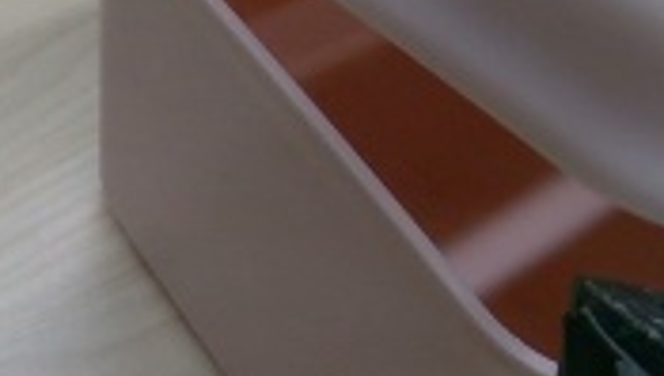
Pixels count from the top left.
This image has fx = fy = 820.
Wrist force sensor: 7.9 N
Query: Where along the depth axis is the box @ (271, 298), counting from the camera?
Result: 19.1 cm
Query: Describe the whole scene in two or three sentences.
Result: A close-up, slightly blurry view shows a pinkish-grey container with a rounded rim and a reddish-brown inside crossed by paler bands. It rests on a pale surface with a faint wood-like grain. A dark, shiny object pokes in at the lower right corner.
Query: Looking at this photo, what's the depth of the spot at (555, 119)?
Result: 10.5 cm
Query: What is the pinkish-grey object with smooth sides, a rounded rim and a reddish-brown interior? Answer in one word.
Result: Box
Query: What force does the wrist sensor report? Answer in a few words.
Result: 7.9 N
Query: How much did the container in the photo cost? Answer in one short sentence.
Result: The photo doesn't show what the container cost.
